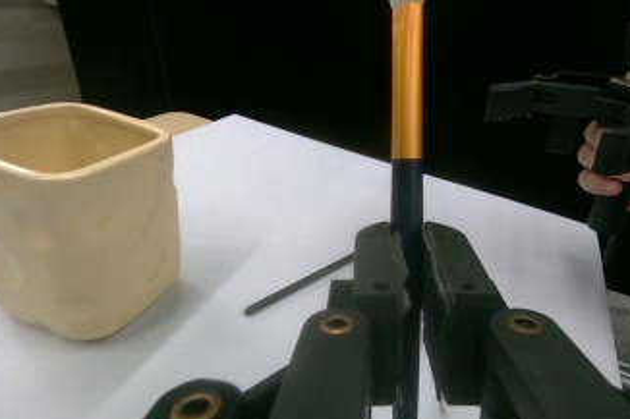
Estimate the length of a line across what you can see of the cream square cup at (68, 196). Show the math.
Physical span ≈ 13.6 cm
Endpoints: (68, 103), (68, 336)
Span in the image = 336 - 103 = 233 px
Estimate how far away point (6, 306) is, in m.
0.232
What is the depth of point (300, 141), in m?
0.549
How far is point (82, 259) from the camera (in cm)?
20.5
